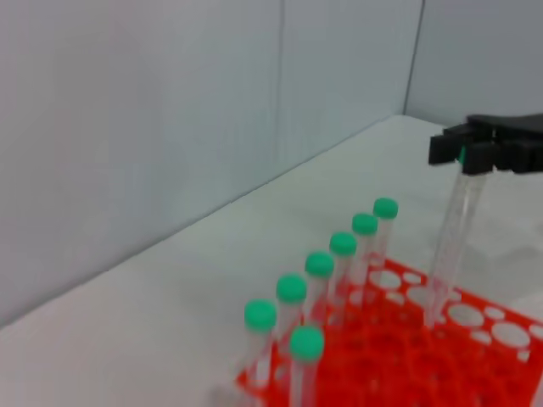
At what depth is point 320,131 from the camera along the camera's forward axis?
30.31 inches

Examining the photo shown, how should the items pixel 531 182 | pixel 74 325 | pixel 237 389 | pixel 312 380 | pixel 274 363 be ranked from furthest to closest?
1. pixel 531 182
2. pixel 74 325
3. pixel 237 389
4. pixel 274 363
5. pixel 312 380

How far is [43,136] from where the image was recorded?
1.442ft

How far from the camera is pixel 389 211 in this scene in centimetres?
44.5

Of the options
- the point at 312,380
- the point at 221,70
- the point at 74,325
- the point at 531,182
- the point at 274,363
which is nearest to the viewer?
the point at 312,380

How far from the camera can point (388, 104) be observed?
90.7cm

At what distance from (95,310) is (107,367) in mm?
72

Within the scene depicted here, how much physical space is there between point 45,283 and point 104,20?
25.1 centimetres

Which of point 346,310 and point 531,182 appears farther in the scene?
point 531,182

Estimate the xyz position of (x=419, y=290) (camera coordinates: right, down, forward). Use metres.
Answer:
(0.135, 0.075, 0.457)

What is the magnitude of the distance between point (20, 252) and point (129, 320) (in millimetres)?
114

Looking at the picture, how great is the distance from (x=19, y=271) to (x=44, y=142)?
12.4cm

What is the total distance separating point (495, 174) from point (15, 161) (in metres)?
0.64

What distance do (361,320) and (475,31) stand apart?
616mm

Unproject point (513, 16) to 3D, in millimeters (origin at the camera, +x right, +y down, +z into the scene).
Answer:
(380, -291, 801)

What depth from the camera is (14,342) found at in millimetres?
450

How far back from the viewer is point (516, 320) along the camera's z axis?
0.43 m

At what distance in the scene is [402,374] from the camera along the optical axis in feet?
1.22

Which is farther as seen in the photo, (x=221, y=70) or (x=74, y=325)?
(x=221, y=70)

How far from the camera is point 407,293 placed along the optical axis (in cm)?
45.5

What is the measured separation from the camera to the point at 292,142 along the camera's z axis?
72.5cm

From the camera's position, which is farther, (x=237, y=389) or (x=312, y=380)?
(x=237, y=389)

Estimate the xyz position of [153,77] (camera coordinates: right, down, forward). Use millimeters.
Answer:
(-108, -124, 500)
